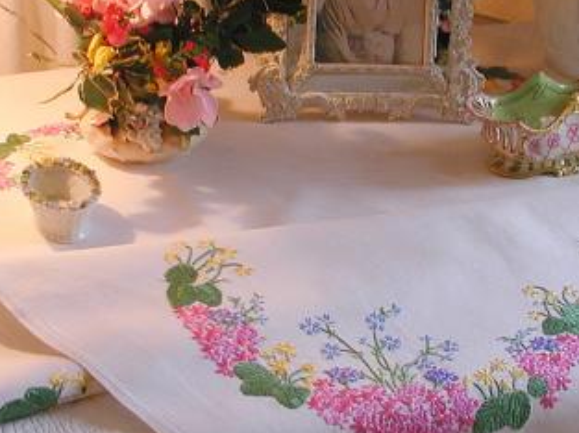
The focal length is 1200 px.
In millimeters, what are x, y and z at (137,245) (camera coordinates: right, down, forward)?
(-126, 24, 1002)

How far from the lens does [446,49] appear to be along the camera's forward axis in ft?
4.16

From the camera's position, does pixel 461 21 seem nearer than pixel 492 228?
No

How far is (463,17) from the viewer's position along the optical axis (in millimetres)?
1249

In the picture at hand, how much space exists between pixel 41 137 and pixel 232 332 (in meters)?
0.43

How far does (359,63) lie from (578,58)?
25 cm

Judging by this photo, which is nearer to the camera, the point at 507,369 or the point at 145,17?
the point at 507,369

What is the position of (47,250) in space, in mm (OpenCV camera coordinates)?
(-209, 29, 1042)

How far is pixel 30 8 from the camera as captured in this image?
1.78 meters

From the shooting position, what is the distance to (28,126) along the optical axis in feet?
4.19

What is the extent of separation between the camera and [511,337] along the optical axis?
95 centimetres

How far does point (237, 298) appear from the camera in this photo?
37.8 inches

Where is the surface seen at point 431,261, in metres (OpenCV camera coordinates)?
(0.12, 0.04, 1.02)

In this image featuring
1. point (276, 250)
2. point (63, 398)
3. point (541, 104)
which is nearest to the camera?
point (63, 398)

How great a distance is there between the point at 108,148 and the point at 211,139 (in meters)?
0.12

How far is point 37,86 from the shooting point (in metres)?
1.38

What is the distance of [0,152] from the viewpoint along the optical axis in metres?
1.21

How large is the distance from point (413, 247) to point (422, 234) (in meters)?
0.02

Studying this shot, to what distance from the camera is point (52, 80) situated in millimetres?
1394

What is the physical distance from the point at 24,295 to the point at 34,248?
5.5 inches

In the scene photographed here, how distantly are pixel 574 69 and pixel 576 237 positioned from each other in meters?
0.31

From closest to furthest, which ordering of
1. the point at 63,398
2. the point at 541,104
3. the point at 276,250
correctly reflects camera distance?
the point at 63,398 → the point at 276,250 → the point at 541,104

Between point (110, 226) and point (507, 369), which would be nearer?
point (507, 369)
